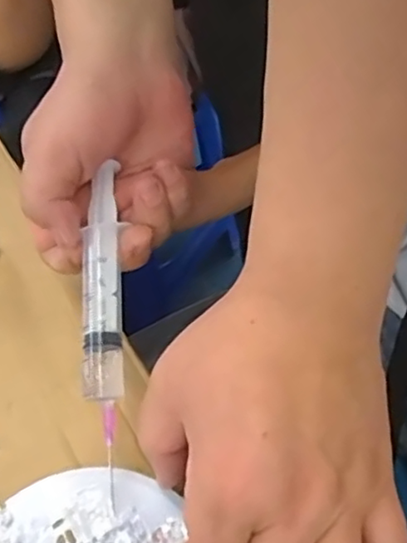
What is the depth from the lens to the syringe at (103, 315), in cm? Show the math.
Edge pixels: (112, 160), (112, 509)
Actual size parallel to the image plane ≈ 18.5 cm
Size in the image = 509 − 160 = 349 px
Focal length ≈ 620 px
Distance from the camera = focal length × actual size ÷ size in the image = 620 × 18.5 ÷ 349 = 32.9 cm
